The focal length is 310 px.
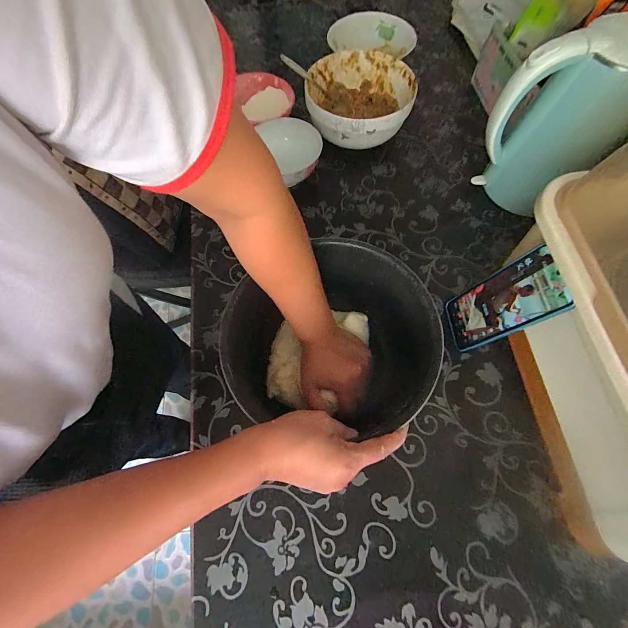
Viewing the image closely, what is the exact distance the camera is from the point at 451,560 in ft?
1.248

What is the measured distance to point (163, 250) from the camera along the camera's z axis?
899 mm

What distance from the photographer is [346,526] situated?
0.390m

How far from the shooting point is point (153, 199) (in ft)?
2.697

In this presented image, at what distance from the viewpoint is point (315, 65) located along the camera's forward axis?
628 millimetres

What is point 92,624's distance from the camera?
39.49 inches

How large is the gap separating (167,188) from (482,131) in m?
0.730

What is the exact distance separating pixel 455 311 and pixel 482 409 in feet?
0.488

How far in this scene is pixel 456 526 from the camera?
1.290 ft

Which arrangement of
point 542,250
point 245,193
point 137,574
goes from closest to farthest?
point 245,193, point 542,250, point 137,574

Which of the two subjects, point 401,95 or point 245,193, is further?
point 401,95

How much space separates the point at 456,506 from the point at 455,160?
0.625 metres

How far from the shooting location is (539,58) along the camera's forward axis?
1.342ft

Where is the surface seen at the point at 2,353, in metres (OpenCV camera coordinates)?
(-0.160, 0.020, 0.158)

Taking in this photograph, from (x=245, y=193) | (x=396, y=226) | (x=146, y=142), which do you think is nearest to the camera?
(x=146, y=142)

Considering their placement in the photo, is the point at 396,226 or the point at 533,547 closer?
the point at 533,547

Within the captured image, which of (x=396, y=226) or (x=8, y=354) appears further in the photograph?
(x=396, y=226)

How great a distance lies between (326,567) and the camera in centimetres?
37.5

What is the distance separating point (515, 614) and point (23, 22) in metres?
0.616

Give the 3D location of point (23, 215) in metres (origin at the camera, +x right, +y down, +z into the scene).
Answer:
(-0.126, -0.043, 0.133)

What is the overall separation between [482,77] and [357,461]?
92.7cm

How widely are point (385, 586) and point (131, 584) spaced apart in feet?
3.743

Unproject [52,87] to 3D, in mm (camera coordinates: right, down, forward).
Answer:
(-97, -84, 114)
